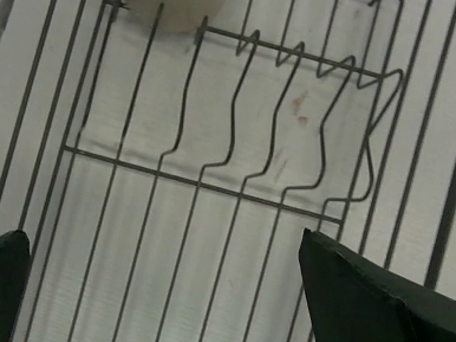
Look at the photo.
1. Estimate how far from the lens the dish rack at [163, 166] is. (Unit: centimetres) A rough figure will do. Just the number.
35
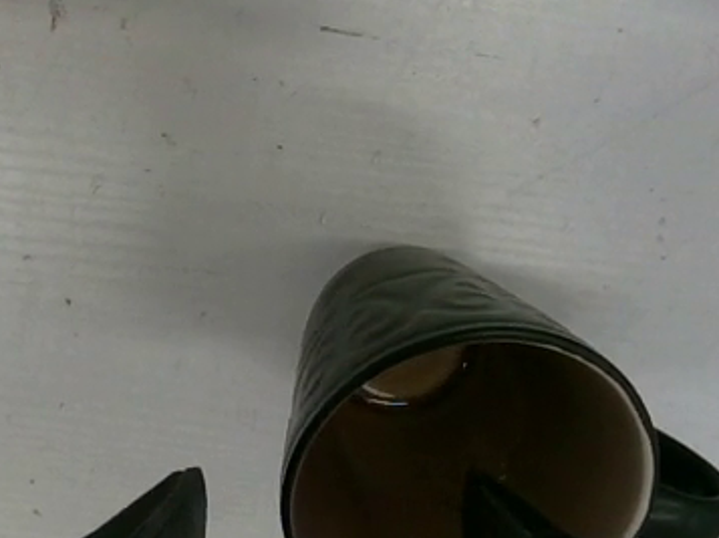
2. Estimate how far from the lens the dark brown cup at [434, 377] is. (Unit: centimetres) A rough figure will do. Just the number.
21
